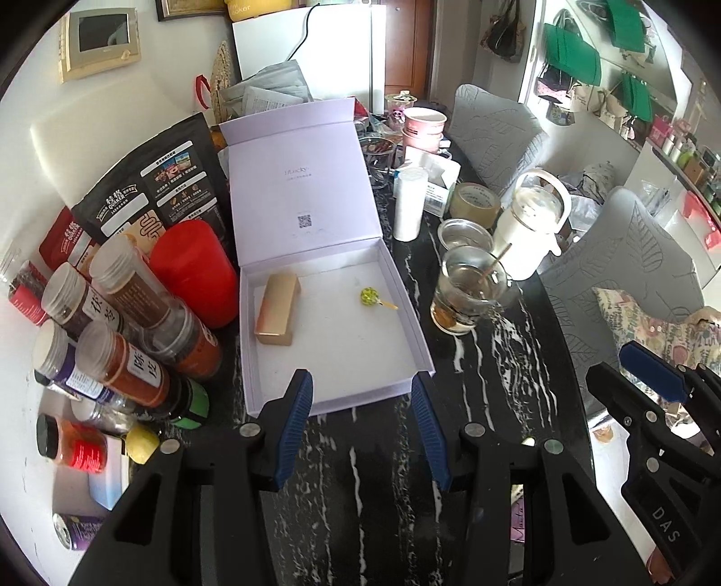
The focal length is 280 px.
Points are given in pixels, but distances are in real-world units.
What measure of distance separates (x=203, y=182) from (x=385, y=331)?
0.35 metres

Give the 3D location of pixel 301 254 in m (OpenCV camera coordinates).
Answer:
(-0.087, -0.075, 0.402)

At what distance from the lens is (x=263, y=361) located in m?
0.37

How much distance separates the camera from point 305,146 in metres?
0.40

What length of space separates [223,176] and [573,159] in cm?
250.3

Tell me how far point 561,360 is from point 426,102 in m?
3.81

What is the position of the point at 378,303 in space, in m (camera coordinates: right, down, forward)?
(0.027, -0.003, 0.388)

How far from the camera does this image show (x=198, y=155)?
306 millimetres

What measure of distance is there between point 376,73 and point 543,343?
980mm

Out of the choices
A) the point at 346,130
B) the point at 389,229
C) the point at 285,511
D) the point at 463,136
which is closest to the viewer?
the point at 285,511

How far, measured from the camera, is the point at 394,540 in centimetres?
24.1

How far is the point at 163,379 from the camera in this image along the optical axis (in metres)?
0.26

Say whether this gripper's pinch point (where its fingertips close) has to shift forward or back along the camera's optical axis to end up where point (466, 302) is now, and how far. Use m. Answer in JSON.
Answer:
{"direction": "forward", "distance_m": 0.170}

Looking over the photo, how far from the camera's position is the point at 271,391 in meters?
0.34

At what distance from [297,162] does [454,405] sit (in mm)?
432

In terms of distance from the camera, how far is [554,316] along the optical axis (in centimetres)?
40.0

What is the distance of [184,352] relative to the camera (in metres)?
0.29

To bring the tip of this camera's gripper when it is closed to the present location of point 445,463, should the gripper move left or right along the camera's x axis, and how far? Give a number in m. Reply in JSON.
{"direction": "right", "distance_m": 0.025}

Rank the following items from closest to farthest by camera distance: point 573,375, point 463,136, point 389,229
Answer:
point 573,375, point 389,229, point 463,136

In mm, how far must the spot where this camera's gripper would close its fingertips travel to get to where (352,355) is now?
244

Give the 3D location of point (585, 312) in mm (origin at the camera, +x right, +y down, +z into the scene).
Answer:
(492, 16, 453)

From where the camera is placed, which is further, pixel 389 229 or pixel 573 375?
pixel 389 229

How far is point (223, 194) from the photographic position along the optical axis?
376mm

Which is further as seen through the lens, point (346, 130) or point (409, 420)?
point (346, 130)

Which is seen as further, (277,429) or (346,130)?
(346,130)

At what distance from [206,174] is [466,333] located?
45.1cm

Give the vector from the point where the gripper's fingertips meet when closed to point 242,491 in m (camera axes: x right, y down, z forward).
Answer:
(-0.028, 0.010, -0.079)
